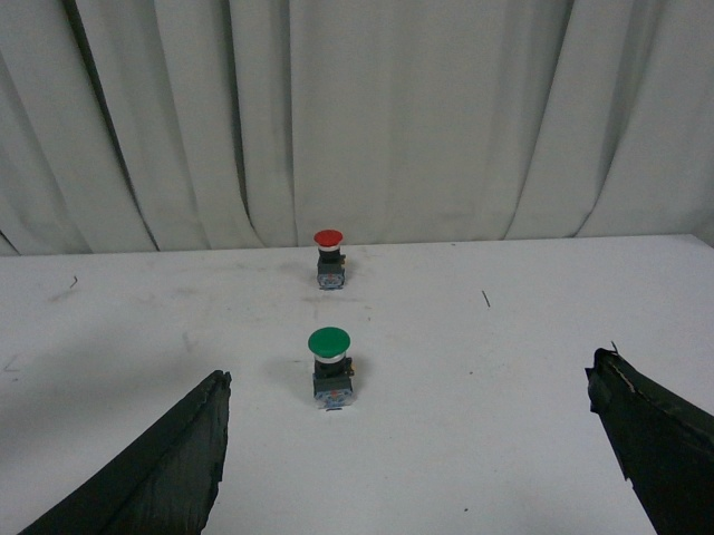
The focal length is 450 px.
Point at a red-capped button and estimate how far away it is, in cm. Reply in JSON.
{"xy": [328, 239], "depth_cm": 59.0}
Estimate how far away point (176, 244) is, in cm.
72.5
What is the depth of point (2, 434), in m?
0.424
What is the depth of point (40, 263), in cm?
71.5
